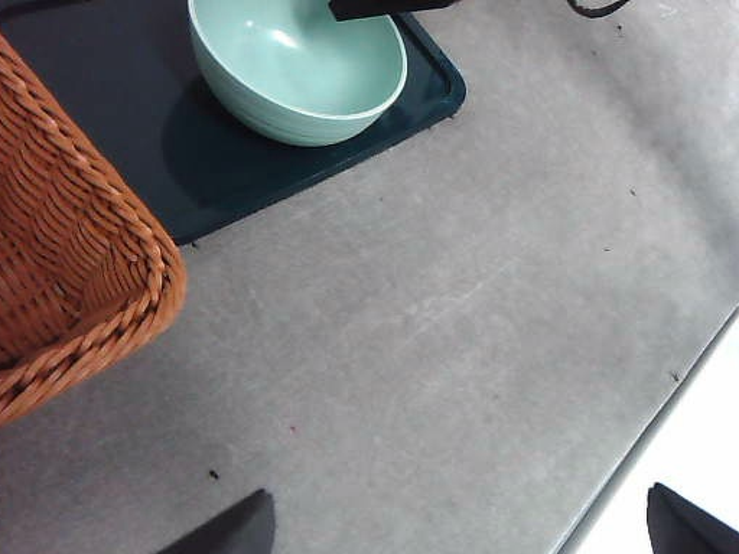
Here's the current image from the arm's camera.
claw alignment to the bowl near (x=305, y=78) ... Left 10.2 cm; up 8.5 cm
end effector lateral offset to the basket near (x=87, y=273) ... Left 16.7 cm
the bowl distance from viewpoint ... 42.1 cm
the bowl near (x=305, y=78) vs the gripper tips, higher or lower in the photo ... Higher
